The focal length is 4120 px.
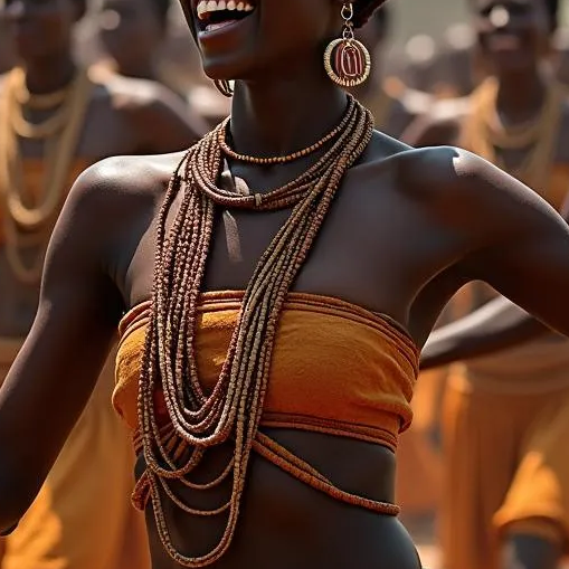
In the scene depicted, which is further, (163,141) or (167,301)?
(163,141)

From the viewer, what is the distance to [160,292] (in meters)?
6.52

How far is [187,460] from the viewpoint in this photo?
21.0 ft

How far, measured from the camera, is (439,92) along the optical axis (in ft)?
103

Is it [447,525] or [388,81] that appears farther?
[388,81]

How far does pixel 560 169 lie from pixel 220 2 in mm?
9585

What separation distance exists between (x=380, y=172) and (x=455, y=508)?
8700mm

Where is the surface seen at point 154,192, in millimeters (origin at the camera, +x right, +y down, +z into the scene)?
(-217, -153, 6878)

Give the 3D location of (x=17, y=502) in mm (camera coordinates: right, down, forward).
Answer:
(-444, 363, 6848)

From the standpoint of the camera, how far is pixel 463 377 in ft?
49.8

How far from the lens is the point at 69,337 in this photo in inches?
269

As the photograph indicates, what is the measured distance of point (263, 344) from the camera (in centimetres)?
629

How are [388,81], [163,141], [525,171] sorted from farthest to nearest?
1. [388,81]
2. [525,171]
3. [163,141]

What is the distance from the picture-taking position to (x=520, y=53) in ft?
53.8

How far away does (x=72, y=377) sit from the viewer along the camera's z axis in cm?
687

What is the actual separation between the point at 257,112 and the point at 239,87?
117mm

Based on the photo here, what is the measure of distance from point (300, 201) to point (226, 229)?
0.49 ft

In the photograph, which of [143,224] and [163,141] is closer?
[143,224]

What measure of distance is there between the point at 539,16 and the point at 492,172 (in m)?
10.2

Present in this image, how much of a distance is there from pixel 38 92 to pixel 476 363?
2149mm

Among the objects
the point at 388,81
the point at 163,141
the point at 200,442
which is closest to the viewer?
the point at 200,442

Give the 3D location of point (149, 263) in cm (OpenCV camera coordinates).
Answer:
(-22, -3, 668)

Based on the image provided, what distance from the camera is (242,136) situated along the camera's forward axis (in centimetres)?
682
